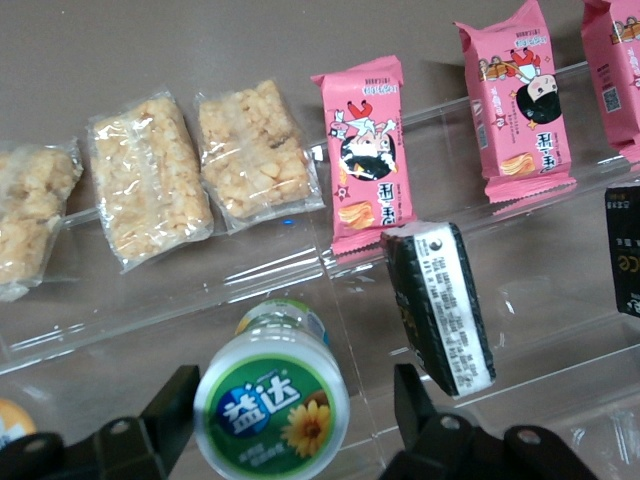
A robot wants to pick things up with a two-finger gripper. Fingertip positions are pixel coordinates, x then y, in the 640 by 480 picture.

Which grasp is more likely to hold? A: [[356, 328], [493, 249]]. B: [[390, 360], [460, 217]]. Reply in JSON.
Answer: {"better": "A", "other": "slips"}

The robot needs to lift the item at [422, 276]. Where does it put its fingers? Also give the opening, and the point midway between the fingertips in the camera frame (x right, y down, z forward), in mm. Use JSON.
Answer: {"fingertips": [[377, 314], [477, 287]], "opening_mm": 53, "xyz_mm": [52, 30, 193]}

